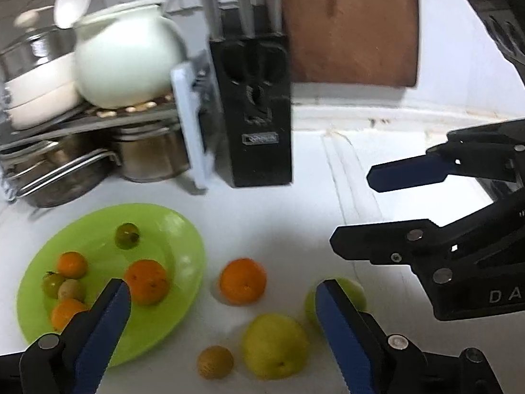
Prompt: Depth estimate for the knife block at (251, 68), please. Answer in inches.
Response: 11.2 in from the camera.

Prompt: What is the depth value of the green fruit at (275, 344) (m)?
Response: It's about 0.176 m away.

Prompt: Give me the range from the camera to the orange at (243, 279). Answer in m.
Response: I'd estimate 0.237 m.

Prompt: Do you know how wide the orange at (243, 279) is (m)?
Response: Just about 0.040 m.

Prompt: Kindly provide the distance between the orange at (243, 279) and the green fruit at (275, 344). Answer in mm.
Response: Around 70 mm.

